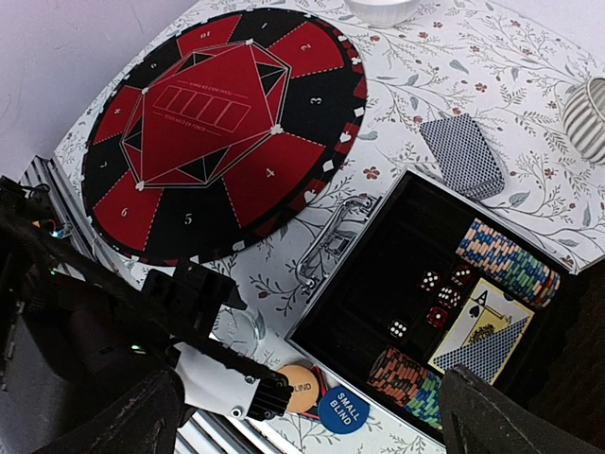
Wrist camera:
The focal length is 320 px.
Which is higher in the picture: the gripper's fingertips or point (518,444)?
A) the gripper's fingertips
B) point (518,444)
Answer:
A
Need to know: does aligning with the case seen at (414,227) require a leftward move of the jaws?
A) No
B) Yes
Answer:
A
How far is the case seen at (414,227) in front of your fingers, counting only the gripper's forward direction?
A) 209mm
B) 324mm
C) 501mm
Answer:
A
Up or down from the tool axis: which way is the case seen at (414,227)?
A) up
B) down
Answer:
B
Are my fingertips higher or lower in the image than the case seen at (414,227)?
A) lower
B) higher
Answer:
A
